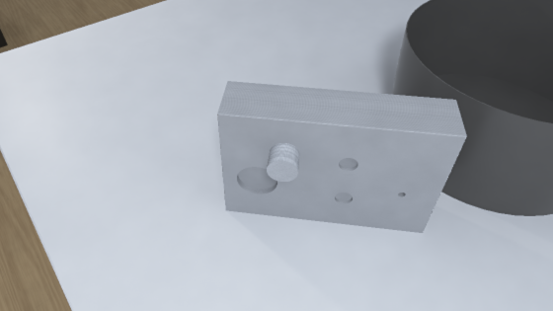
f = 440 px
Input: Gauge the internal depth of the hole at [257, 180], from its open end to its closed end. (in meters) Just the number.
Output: 0.006
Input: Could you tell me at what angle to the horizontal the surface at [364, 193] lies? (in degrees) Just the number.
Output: 90
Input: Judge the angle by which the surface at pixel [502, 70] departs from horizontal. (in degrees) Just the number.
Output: 86
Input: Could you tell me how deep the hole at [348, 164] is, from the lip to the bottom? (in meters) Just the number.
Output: 0.003
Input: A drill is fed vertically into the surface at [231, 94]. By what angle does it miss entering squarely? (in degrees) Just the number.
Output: 0
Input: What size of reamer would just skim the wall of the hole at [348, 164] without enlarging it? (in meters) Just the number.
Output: 0.016
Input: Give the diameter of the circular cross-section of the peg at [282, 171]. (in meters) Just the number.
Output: 0.026
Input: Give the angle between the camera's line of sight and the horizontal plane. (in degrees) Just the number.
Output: 46
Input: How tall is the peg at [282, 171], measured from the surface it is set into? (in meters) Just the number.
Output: 0.020
